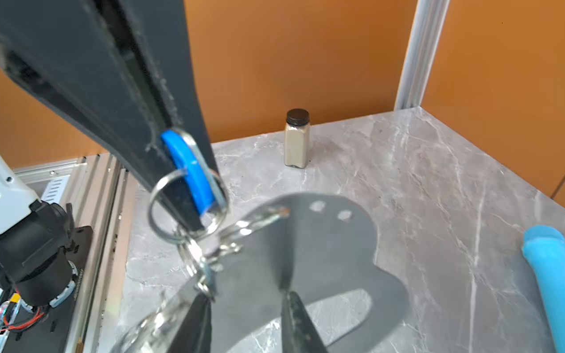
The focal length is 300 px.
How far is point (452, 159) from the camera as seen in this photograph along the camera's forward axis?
643mm

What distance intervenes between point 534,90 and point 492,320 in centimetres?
36.8

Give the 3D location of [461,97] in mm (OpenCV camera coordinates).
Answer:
(380, -166, 682)

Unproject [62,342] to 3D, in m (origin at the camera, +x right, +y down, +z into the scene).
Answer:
(-0.269, 0.187, 0.357)

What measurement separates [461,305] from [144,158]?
0.464 metres

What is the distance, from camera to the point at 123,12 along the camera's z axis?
2.34 inches

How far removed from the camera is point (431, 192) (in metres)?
0.574

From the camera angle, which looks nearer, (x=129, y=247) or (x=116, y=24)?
(x=116, y=24)

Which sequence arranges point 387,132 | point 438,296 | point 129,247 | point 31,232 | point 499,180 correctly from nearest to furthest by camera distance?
point 31,232, point 438,296, point 129,247, point 499,180, point 387,132

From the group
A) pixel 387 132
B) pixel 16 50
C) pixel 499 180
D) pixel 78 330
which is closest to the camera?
pixel 16 50

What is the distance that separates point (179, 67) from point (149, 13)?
0.043ft

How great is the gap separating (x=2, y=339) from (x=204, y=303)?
45.2cm

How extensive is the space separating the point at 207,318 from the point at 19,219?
350mm

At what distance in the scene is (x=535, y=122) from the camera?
562 millimetres

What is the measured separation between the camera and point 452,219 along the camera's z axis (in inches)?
20.89

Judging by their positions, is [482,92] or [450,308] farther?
[482,92]

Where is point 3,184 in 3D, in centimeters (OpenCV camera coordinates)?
(-29.7, 0.9, 28.6)

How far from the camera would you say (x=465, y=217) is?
1.751ft

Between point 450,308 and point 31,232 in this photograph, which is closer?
point 31,232

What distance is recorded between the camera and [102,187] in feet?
1.847

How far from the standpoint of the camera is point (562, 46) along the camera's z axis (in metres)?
0.495

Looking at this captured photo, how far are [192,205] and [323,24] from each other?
638 millimetres

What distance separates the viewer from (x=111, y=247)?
48.3 centimetres
